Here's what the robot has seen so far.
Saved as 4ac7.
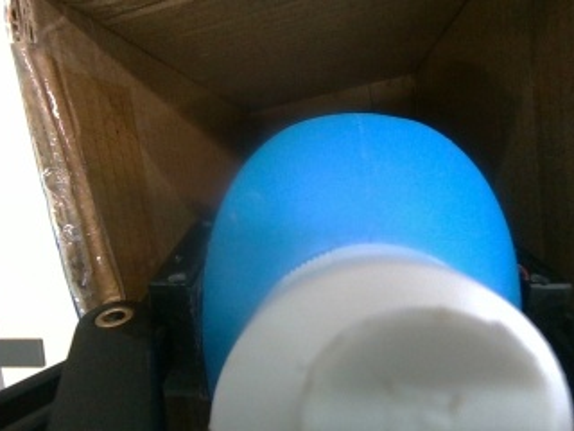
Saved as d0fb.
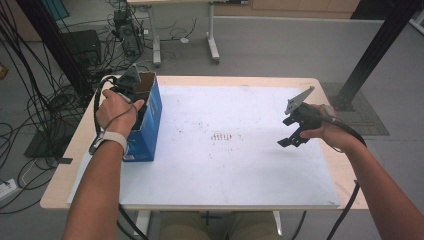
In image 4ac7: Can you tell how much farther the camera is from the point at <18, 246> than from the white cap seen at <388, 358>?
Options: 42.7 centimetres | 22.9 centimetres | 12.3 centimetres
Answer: 22.9 centimetres
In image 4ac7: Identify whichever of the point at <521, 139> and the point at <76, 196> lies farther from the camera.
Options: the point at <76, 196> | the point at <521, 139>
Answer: the point at <521, 139>
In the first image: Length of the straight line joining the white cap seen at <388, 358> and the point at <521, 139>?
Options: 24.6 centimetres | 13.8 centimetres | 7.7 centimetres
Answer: 7.7 centimetres
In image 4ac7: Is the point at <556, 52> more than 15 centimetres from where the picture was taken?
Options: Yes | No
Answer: No
